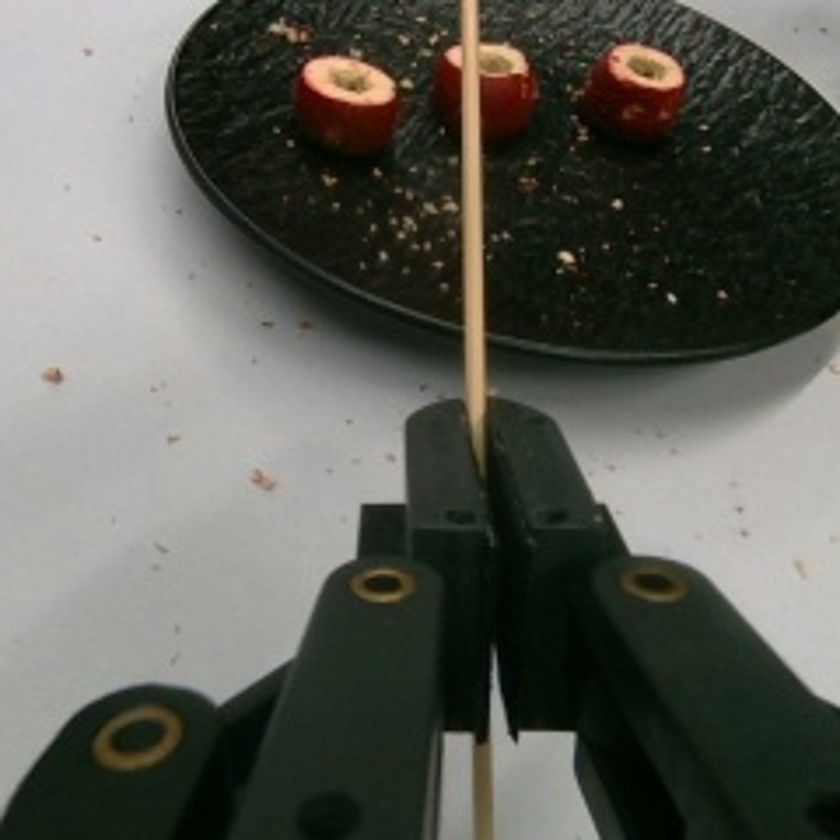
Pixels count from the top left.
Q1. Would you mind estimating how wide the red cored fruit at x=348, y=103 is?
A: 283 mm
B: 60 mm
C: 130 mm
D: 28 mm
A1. D

